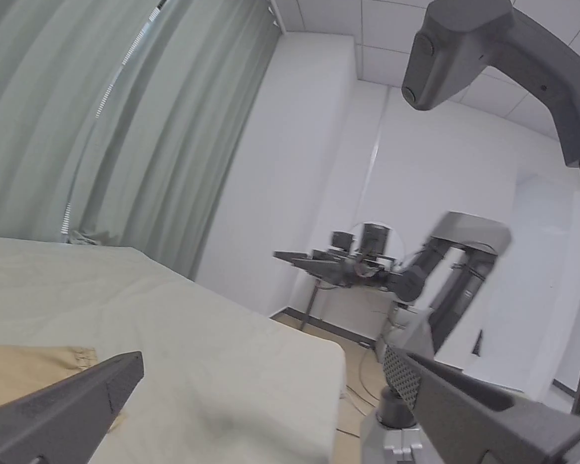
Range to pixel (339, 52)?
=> Around 2336 mm.
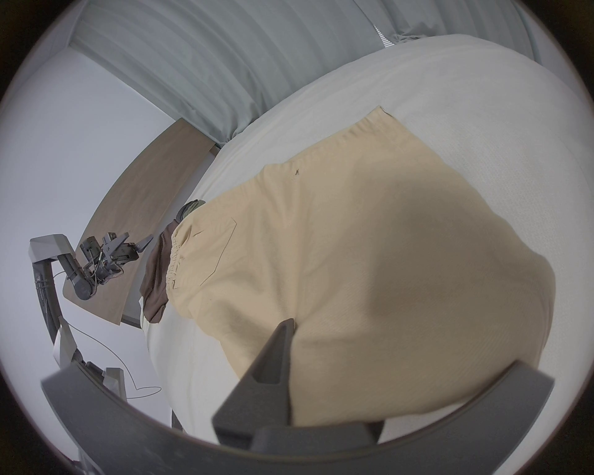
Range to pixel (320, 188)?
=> Around 155 mm.
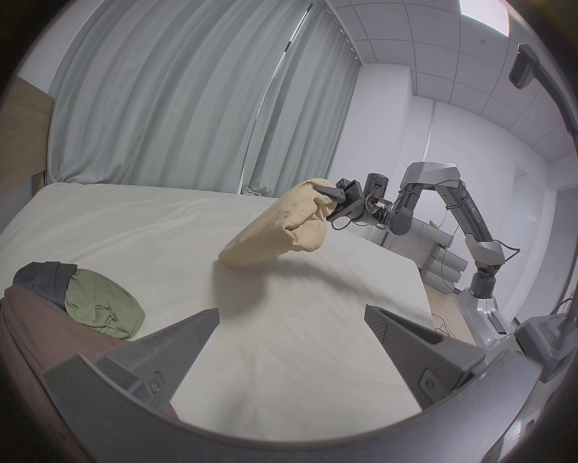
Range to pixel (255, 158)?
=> Around 1305 mm.
